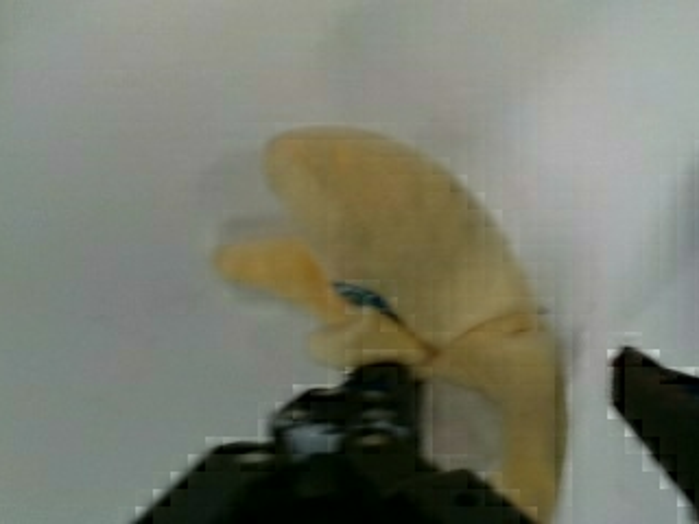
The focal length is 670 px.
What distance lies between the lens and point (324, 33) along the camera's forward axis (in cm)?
17.3

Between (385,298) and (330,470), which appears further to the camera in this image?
(385,298)

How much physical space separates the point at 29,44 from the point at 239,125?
0.06 meters

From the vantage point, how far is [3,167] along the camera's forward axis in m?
0.18

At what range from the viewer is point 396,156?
17.3cm

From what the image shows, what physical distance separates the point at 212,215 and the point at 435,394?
74 millimetres

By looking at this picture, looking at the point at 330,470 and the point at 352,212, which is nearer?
the point at 330,470

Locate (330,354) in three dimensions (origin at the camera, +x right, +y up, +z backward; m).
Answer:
(-0.005, -0.025, -0.178)

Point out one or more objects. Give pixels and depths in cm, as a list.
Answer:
- banana (420, 282): 17.1 cm

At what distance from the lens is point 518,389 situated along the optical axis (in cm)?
16.8

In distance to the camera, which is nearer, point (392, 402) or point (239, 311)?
point (392, 402)

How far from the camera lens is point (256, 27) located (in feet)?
0.57

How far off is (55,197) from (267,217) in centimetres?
5.6

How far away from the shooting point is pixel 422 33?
0.564ft

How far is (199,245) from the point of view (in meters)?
0.18

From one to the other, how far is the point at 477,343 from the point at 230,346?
66 mm

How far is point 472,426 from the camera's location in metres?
0.17

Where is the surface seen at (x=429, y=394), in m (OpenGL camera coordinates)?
(0.020, -0.034, -0.170)
